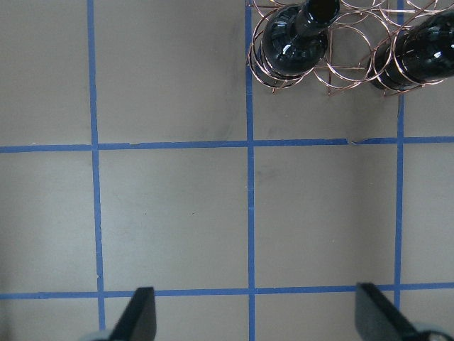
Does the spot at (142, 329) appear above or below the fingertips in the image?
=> The spot at (142, 329) appears below the fingertips in the image.
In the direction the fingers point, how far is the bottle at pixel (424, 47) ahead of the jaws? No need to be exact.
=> 8 inches or so.
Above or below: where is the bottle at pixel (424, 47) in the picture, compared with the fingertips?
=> The bottle at pixel (424, 47) appears above the fingertips in the picture.
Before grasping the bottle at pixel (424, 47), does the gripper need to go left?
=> No
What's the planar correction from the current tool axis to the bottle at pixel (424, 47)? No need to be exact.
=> Go 8 inches to the right and 7 inches up.
